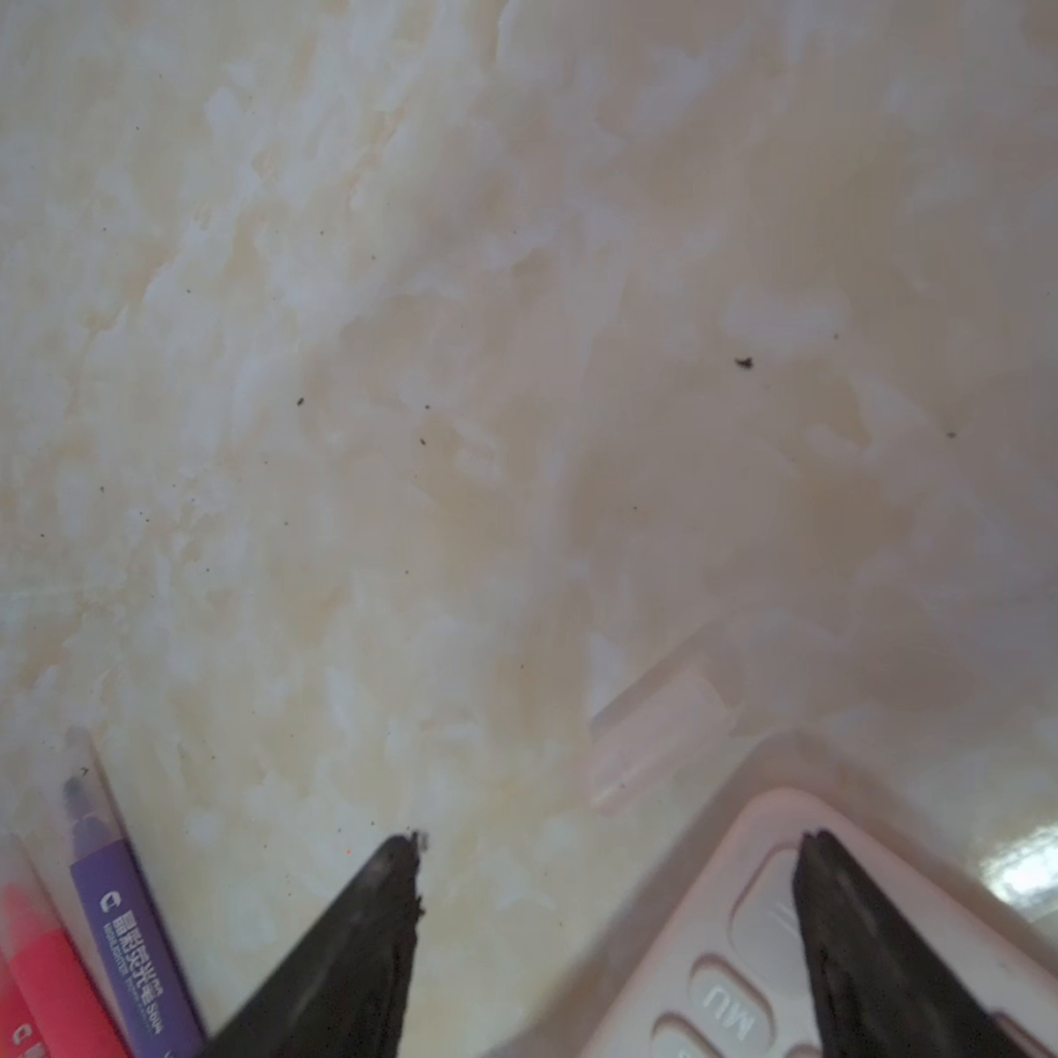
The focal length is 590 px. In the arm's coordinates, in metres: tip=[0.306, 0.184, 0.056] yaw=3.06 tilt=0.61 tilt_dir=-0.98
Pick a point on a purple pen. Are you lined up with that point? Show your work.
Purple pen: pixel (159, 1016)
Where the gripper would land if lowered straight down: (677, 762)
Gap right in the picture ≈ -0.169 m
Gap up in the picture ≈ -0.096 m
Picture right, in the arm's axes = (cos(yaw), sin(yaw)) = (cos(3.06), sin(3.06)) = (-0.997, 0.082)
Picture up, in the arm's axes = (-sin(yaw), cos(yaw)) = (-0.082, -0.997)
Move = gap right × picture right + gap up × picture up = -0.169 × (-0.997, 0.082) + (-0.096) × (-0.082, -0.997) = (0.176, 0.082) m
Goal = tip + move = (0.306, 0.184) + (0.176, 0.082) = (0.482, 0.266) m
Distance to move = √(0.176² + 0.082²) = 0.194 m
Lined up (within 0.02 m)? 0.194 ≥ 0.02, so no
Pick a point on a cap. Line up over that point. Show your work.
Cap: pixel (11, 897)
Where the gripper would land if lowered straight down: (677, 762)
Gap right in the picture ≈ -0.267 m
Gap up in the picture ≈ -0.084 m
Picture right, in the arm's axes = (cos(yaw), sin(yaw)) = (cos(3.06), sin(3.06)) = (-0.997, 0.082)
Picture up, in the arm's axes = (-sin(yaw), cos(yaw)) = (-0.082, -0.997)
Move = gap right × picture right + gap up × picture up = -0.267 × (-0.997, 0.082) + (-0.084) × (-0.082, -0.997) = (0.273, 0.062) m
Goal = tip + move = (0.306, 0.184) + (0.273, 0.062) = (0.579, 0.246) m
Distance to move = √(0.273² + 0.062²) = 0.280 m
Lined up before moving (within 0.02 m)? 0.280 ≥ 0.02, so no
